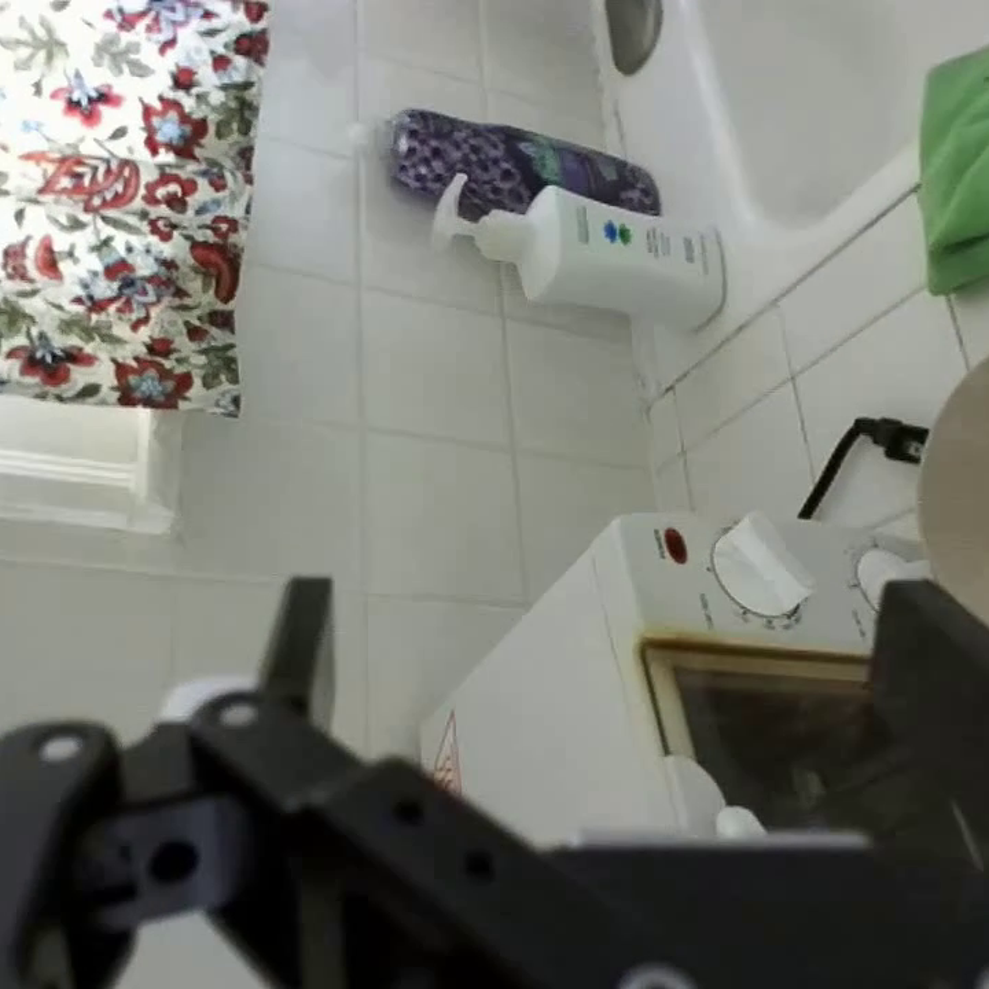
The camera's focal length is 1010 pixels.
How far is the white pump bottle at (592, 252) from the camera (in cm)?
70.2
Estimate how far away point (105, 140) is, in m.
0.629
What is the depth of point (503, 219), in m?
0.662
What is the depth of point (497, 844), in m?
0.087
